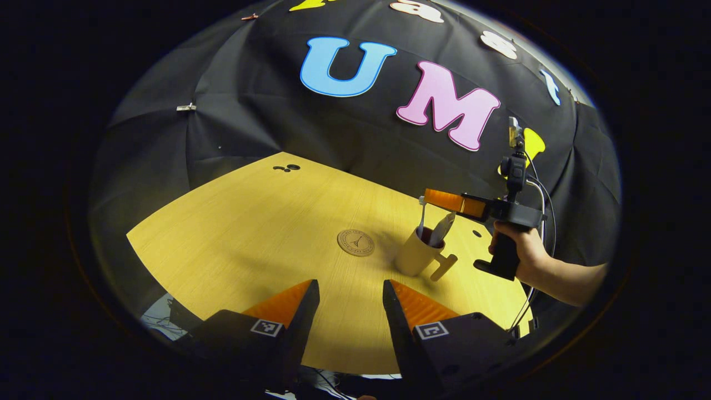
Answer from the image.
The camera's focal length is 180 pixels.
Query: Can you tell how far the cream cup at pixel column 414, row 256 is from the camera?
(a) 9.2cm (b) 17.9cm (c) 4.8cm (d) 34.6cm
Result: (d)
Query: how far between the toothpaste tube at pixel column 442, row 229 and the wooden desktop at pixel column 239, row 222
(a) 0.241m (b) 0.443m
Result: (b)
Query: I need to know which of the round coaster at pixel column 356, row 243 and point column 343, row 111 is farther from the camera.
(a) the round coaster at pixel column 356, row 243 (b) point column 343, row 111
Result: (b)
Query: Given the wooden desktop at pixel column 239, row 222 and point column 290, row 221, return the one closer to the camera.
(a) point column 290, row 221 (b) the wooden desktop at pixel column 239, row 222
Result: (b)
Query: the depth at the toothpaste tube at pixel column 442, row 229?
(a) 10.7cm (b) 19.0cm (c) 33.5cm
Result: (c)
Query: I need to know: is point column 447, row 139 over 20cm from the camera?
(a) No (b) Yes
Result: (b)
